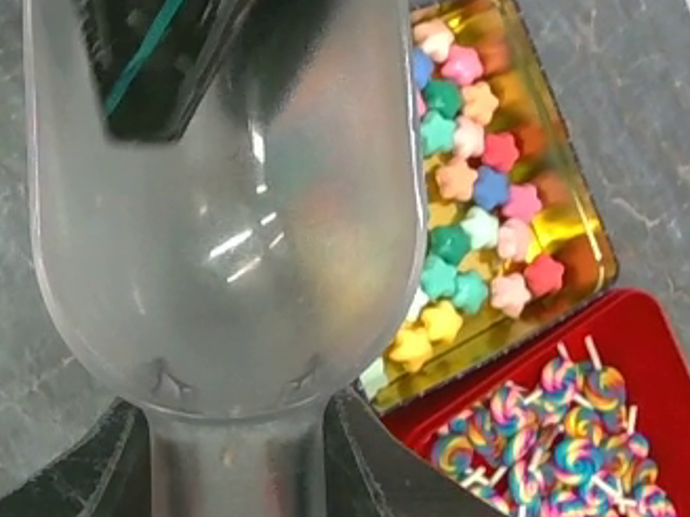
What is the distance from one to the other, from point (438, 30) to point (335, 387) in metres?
0.366

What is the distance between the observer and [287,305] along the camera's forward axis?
12.8cm

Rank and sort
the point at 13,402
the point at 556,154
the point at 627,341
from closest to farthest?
the point at 13,402, the point at 556,154, the point at 627,341

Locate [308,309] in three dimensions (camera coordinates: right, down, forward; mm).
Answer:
(-6, 8, 127)

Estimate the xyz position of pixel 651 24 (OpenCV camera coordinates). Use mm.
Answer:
(199, -154, 567)

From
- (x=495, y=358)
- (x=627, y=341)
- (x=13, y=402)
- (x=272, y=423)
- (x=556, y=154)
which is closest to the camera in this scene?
(x=272, y=423)

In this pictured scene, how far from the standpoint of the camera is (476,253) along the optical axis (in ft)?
1.487

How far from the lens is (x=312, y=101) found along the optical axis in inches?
5.28

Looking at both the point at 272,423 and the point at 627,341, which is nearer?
the point at 272,423

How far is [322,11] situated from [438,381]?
0.284 m

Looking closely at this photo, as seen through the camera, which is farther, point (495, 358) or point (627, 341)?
point (627, 341)

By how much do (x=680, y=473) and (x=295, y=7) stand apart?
0.442 metres

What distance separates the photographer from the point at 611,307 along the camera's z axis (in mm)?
436

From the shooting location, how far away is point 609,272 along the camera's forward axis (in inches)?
17.46

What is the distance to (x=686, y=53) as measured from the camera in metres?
0.581

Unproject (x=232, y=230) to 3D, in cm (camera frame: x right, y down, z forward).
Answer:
(-1.8, -0.5, 13.3)

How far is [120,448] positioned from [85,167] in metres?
0.046

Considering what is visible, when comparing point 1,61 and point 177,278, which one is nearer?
point 177,278

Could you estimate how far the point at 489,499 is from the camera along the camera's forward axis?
1.427 ft

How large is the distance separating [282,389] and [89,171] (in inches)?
1.77

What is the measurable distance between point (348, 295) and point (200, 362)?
0.081 ft

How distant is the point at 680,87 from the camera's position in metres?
0.574

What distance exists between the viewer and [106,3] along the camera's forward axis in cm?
12.5
